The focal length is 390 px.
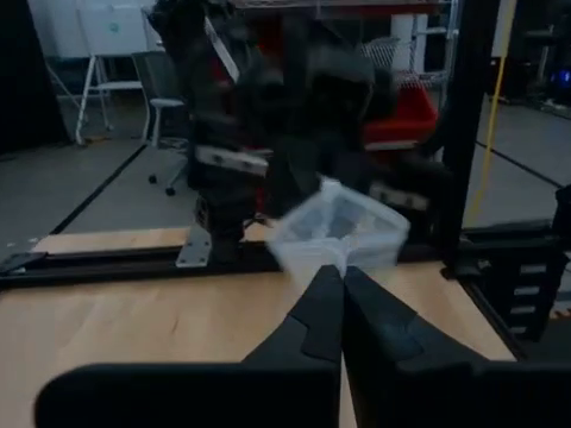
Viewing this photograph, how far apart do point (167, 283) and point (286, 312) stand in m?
0.208

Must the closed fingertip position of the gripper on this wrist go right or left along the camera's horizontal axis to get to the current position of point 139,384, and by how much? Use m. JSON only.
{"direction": "left", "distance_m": 0.029}

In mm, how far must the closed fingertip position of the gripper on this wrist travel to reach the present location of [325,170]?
173

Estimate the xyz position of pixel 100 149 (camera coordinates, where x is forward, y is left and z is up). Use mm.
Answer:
(4267, 2000, 702)

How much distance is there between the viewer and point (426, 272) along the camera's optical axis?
0.607 meters

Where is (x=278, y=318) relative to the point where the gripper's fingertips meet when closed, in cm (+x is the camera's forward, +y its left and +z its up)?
(42.6, 2.4, -12.4)

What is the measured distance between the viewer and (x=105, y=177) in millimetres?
3419

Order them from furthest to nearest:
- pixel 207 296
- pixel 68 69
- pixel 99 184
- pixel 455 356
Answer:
1. pixel 68 69
2. pixel 99 184
3. pixel 207 296
4. pixel 455 356

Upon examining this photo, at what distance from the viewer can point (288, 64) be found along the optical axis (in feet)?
0.995

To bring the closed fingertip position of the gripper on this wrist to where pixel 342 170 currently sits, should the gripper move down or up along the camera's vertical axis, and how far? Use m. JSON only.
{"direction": "up", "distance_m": 0.049}

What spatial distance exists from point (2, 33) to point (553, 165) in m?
5.219

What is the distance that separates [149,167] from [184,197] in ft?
2.900

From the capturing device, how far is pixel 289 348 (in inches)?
2.40

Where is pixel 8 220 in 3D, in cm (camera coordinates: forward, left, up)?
(270.5, 188.8, -4.6)

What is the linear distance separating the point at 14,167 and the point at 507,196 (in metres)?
4.366

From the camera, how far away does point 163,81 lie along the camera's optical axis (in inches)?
112.49

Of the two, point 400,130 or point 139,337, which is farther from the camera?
point 400,130

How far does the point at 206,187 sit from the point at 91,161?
4.106 m

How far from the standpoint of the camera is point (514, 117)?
4906 millimetres

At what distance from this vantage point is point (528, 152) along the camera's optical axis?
360.9cm

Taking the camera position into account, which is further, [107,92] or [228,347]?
[107,92]

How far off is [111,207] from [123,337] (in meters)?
2.570

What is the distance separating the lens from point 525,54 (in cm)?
516.8

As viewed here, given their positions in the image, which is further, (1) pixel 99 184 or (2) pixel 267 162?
(1) pixel 99 184

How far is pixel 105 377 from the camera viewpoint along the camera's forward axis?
0.035 metres

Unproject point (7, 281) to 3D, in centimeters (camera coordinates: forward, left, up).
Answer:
(62.7, 44.0, -10.7)

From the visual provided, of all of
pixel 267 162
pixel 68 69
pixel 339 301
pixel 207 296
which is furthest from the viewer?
pixel 68 69
